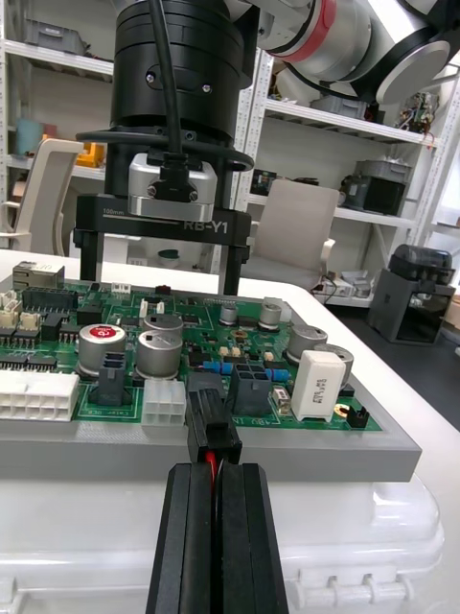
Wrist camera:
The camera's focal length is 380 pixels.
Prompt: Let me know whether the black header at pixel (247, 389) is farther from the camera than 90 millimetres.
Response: Yes

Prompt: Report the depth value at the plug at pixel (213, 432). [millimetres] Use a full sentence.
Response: The camera sees the plug at pixel (213, 432) at a depth of 109 millimetres.

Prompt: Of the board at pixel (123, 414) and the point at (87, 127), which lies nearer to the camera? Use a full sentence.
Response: Weighing the board at pixel (123, 414) against the point at (87, 127) for camera distance, the nearer is the board at pixel (123, 414).

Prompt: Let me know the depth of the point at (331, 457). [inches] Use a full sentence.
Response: Seen from the camera, the point at (331, 457) lies at a depth of 5.1 inches.

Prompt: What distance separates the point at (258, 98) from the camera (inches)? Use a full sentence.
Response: The estimated depth of the point at (258, 98) from the camera is 82.1 inches.

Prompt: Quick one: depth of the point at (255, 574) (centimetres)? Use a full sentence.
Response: The camera is separated from the point at (255, 574) by 7.3 centimetres.

